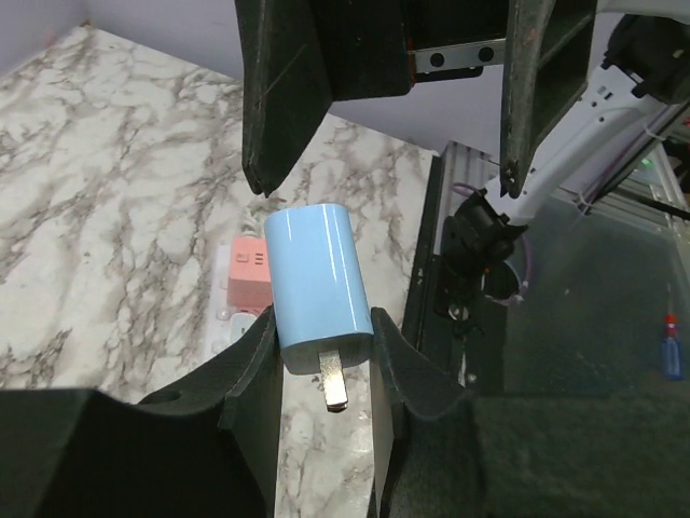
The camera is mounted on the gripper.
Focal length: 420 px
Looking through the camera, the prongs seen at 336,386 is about 120 mm away.
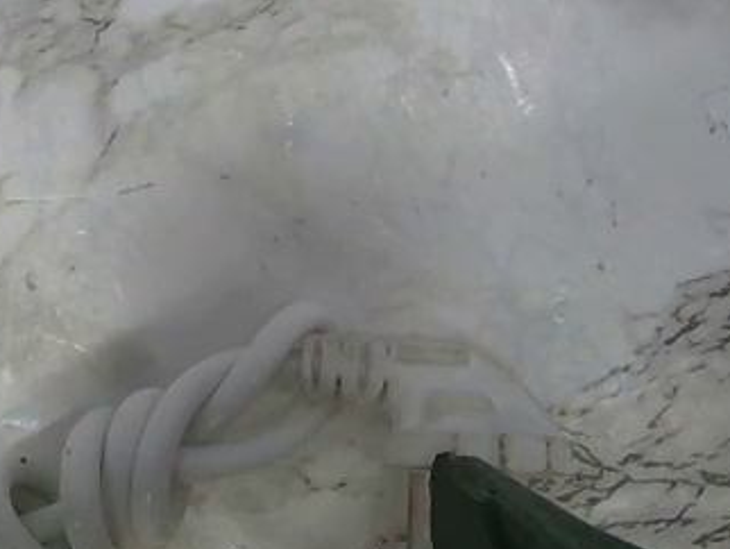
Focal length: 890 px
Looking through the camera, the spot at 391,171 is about 174 mm away.
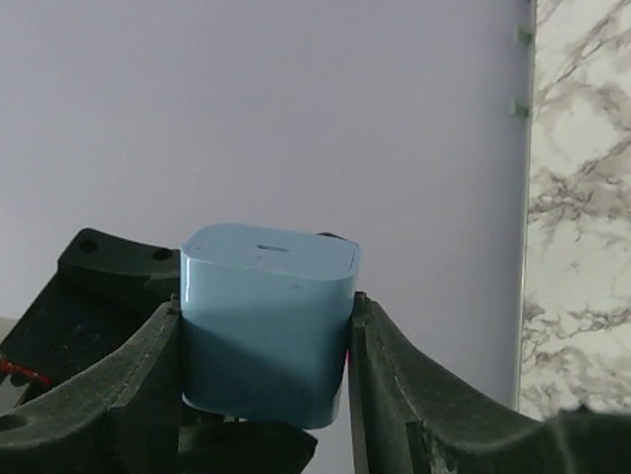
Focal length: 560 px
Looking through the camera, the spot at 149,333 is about 117 mm away.
